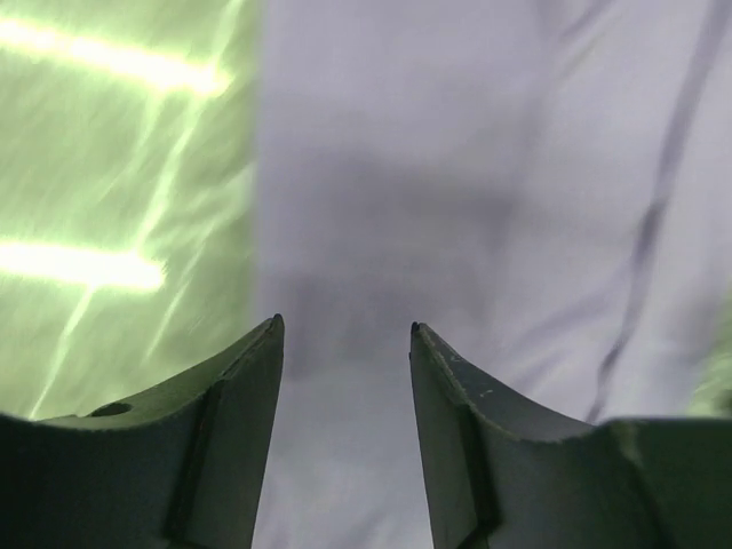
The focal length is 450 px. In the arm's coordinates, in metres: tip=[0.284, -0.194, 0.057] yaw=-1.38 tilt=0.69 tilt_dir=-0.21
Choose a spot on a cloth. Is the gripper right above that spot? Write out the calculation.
Cloth: at (496, 172)
Where the gripper would land: (318, 292)
Error right in the picture ≈ 0.080 m
Error up in the picture ≈ 0.051 m
Picture right, in the arm's axes = (cos(yaw), sin(yaw)) = (cos(-1.38), sin(-1.38)) = (0.190, -0.982)
Picture up, in the arm's axes = (-sin(yaw), cos(yaw)) = (0.982, 0.190)
Move = error right * picture right + error up * picture up = 0.080 * (0.190, -0.982) + 0.051 * (0.982, 0.190) = (0.065, -0.069) m
Target = tip + move = (0.284, -0.194) + (0.065, -0.069) = (0.349, -0.263) m
Length of the move = sqrt(0.065^2 + (-0.069)^2) = 0.095 m
Lined up (within 0.02 m)? 0.095 >= 0.02, so no
